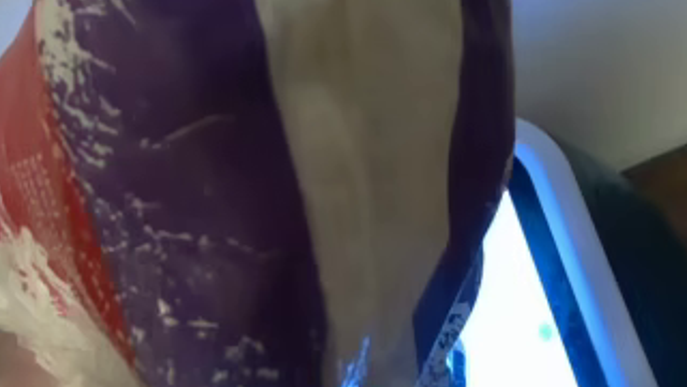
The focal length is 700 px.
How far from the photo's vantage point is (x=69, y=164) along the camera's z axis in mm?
63

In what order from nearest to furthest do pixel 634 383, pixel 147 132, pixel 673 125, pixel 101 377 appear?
1. pixel 147 132
2. pixel 101 377
3. pixel 634 383
4. pixel 673 125

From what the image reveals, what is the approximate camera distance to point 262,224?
0.060 metres

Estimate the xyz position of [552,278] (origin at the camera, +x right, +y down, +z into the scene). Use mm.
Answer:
(45, 18, 154)

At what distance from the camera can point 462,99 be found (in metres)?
0.071

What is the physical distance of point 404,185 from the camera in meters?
0.068

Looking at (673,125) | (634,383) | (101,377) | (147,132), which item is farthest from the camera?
(673,125)

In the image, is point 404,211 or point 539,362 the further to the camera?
point 539,362

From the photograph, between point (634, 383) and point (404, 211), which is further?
point (634, 383)

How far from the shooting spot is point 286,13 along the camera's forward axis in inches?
2.29

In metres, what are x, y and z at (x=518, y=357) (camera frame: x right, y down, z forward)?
(0.039, 0.036, 0.158)

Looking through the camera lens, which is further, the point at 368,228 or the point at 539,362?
the point at 539,362

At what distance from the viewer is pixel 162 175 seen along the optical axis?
61 mm

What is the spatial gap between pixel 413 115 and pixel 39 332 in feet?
0.178

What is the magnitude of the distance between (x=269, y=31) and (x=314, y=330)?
0.087 feet

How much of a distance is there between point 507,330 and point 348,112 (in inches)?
4.35

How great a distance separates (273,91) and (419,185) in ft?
0.062

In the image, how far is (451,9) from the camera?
6.9 cm

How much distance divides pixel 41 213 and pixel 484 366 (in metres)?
0.117

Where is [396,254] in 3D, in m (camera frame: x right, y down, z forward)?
(0.005, 0.006, 0.069)

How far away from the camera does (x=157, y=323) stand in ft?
0.207

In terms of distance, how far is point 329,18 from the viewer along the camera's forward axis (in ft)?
0.198

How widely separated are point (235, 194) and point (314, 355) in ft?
0.054
